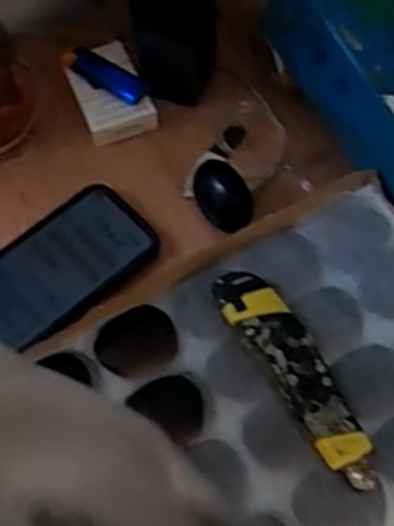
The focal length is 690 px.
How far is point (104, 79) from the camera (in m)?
0.588
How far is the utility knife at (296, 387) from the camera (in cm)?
44.9
